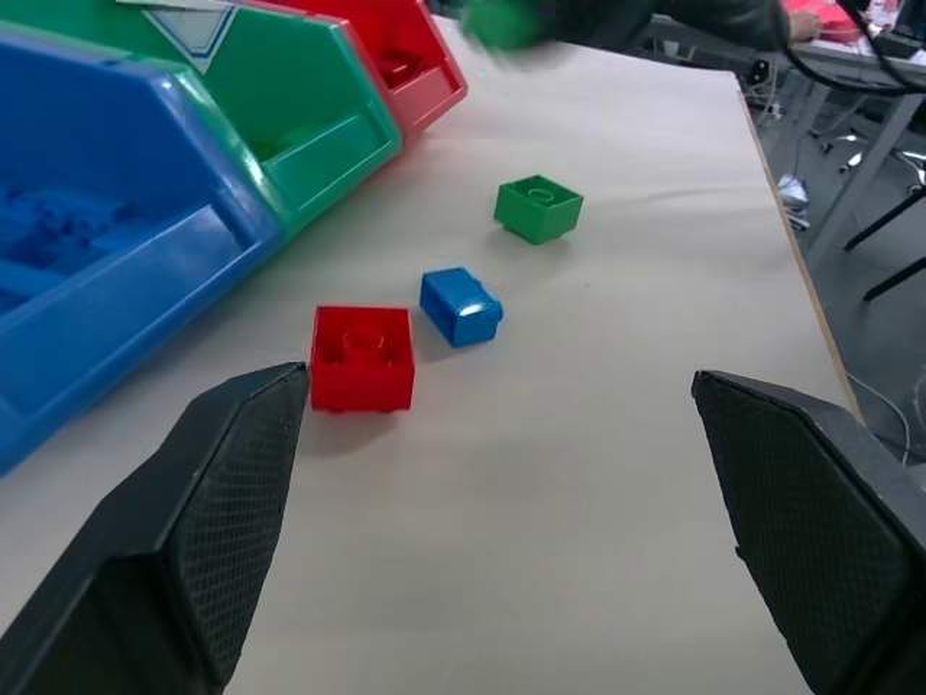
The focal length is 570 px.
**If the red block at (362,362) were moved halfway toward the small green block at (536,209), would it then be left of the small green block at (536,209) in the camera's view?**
yes

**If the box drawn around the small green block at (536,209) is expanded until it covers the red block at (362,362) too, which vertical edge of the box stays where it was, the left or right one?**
right

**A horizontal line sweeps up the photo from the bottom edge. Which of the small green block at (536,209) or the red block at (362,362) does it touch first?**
the red block

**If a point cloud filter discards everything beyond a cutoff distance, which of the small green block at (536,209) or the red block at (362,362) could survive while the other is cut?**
the red block

